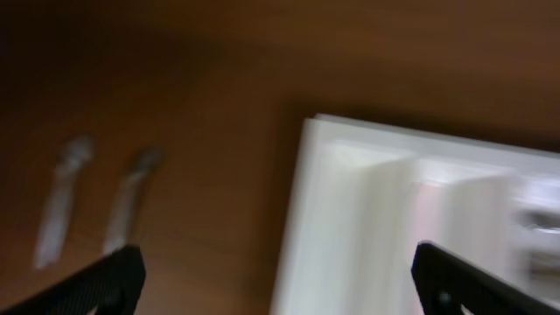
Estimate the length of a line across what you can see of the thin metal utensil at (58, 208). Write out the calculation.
Physical span ≈ 14.7 cm
Edges: (39, 268), (82, 136)
Apparent span = √((82 - 39)² + (268 - 136)²) = 139 px
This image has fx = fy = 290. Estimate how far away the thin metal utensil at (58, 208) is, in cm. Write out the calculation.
Depth = focal length × physical span / apparent span = 290 × 14.7 / 139 = 30.7 cm
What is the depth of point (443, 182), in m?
0.280
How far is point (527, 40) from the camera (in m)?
0.310
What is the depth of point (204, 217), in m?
0.296
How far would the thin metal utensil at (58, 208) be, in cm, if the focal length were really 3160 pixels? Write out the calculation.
Depth = focal length × physical span / apparent span = 3160 × 14.7 / 139 = 334.2 cm
